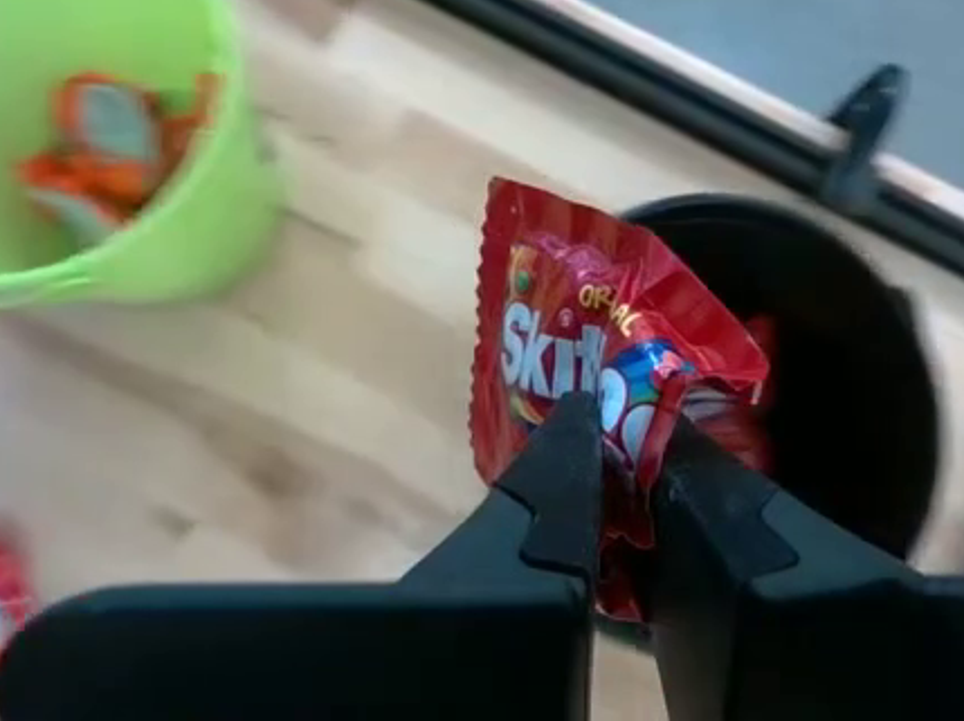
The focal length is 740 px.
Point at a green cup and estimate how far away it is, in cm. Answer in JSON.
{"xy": [3, 1], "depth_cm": 28.5}
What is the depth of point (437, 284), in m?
0.349
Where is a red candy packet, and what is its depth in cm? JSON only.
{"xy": [666, 329], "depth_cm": 10.5}
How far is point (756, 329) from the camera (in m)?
0.303
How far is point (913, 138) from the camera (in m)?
1.299
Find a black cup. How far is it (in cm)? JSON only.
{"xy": [850, 418], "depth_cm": 27.6}
